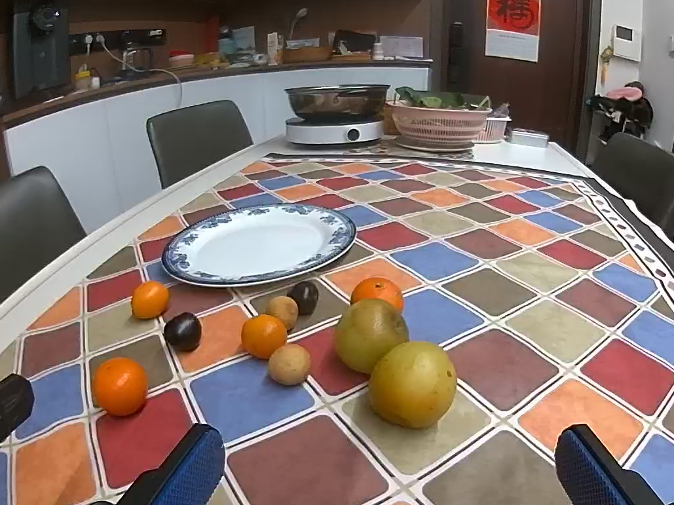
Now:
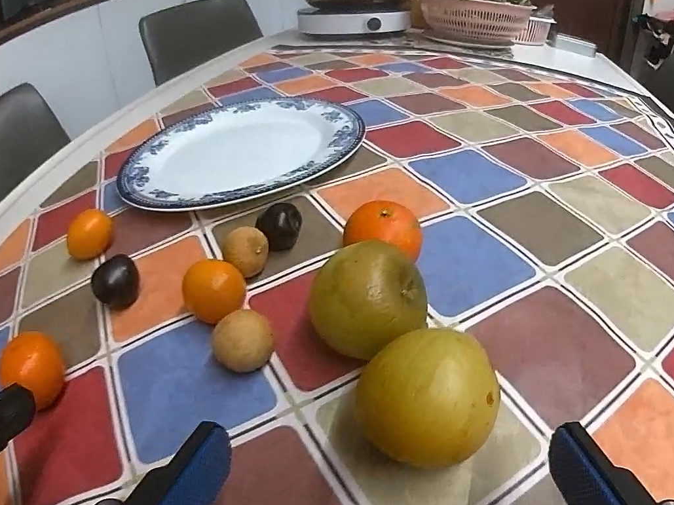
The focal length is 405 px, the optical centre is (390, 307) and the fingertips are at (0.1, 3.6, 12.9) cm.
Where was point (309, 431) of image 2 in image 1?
[338, 417]
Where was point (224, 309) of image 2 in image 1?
[273, 347]
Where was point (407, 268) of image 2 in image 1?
[396, 314]
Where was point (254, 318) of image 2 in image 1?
[298, 348]
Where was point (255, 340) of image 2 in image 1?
[300, 360]
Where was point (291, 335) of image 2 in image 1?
[321, 363]
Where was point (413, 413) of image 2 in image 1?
[404, 381]
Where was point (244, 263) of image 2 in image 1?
[283, 320]
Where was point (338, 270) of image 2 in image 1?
[353, 315]
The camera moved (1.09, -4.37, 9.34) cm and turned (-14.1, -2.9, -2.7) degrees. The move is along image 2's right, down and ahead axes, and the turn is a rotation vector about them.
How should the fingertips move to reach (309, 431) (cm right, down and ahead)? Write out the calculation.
In image 1: (338, 417)
Lens distortion: small
Without the rotation = (338, 417) rotated by (14.1, 2.9, 2.7) degrees = (358, 312)
Disparity in y = 312 - 431 = -119 px
Pixels from centre = 312 - 307 = 5 px
Depth = (focal length * move down - pixels from centre * move ahead) / disparity = (405 * (-4.37) - 5 * 9.34) / (-119) = (-1769.85 - 46.7) / (-119) = -1816.55 / (-119) = 15.3 cm
Right of the camera ~ -3.2 cm
Down from the camera ~ 4.9 cm
From the fingertips = (right, down, depth) - fingertips = (-3.2, 4.9, 15.3) - (0.1, 3.6, 12.9) = (-3.3, 1.3, 2.4) cm
Would closing now pinch that exact spot? no
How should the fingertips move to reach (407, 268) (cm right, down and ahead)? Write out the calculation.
In image 1: (396, 314)
Lens distortion: small
Without the rotation = (396, 314) rotated by (14.1, 2.9, 2.7) degrees = (419, 213)
Disparity in y = 213 - 268 = -55 px
Pixels from centre = 213 - 307 = -94 px
Depth = (focal length * move down - pixels from centre * move ahead) / disparity = (405 * (-4.37) - (-94) * 9.34) / (-55) = (-1769.85 - (-877.96)) / (-55) = -891.89 / (-55) = 16.2 cm
Right of the camera = (x - centre x) * depth / focal length = (407 - 390) * 16.2 / 405 = 0.7 cm
Down from the camera = (y - centre y) * depth / focal length = (268 - 307) * 16.2 / 405 = -1.6 cm
From the fingertips = (right, down, depth) - fingertips = (0.7, -1.6, 16.2) - (0.1, 3.6, 12.9) = (0.6, -5.2, 3.3) cm
Would closing now pinch that exact spot? no
